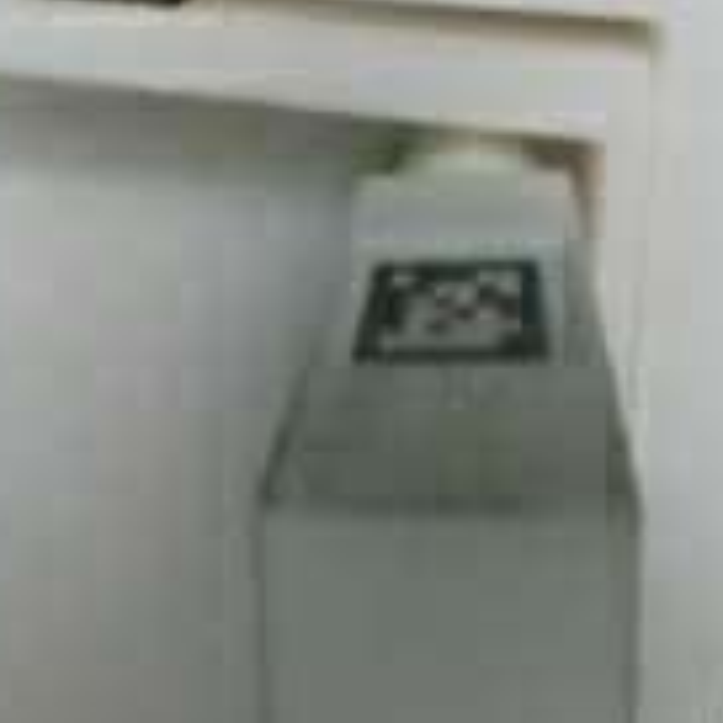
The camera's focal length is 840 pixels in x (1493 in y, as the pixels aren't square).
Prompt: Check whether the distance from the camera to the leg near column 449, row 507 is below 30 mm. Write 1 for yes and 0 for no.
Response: 0

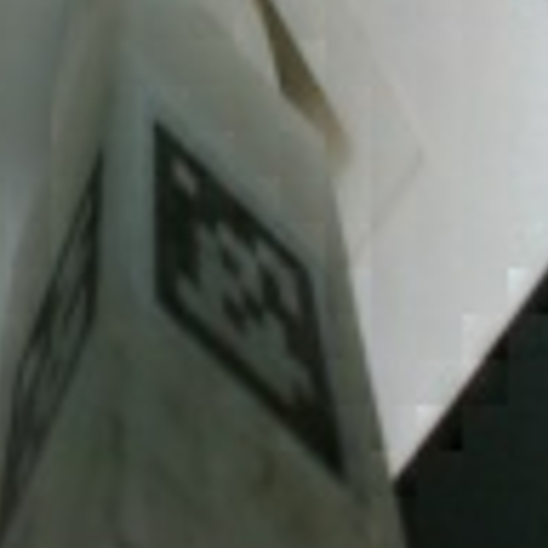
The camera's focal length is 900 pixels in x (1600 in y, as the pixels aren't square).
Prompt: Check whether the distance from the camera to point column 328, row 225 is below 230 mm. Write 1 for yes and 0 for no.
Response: 1

